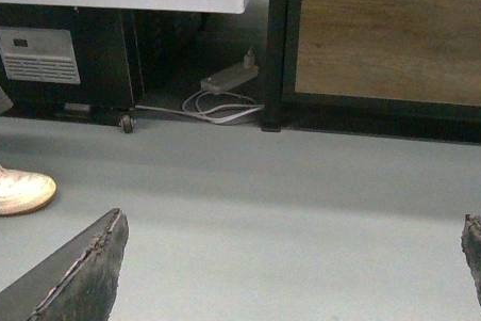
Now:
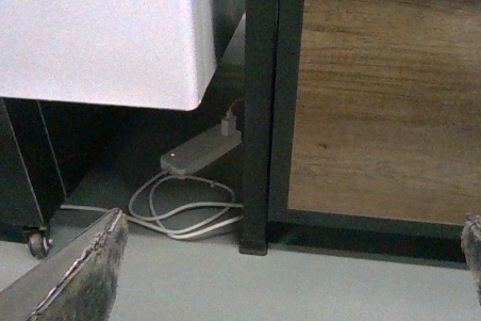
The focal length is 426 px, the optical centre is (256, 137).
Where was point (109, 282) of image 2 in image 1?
on the gripper
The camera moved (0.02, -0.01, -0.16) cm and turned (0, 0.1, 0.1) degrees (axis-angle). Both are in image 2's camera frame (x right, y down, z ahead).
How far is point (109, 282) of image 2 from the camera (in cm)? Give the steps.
Match in image 1: it moves with the camera, so can't triangulate
Depth by eye: about 9.0 cm
